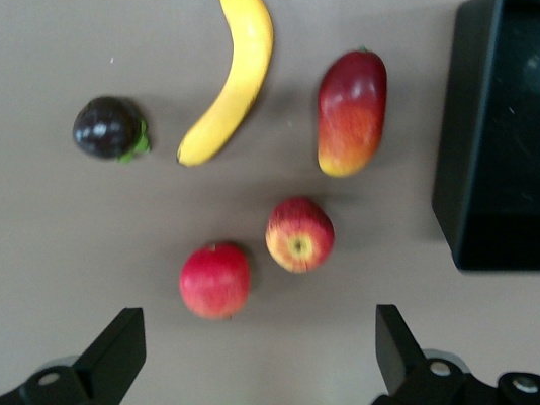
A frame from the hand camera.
[INFO] the apple at (298, 228)_width: 7.1 centimetres.
[INFO] the banana at (242, 5) distance to camera: 33.7 centimetres.
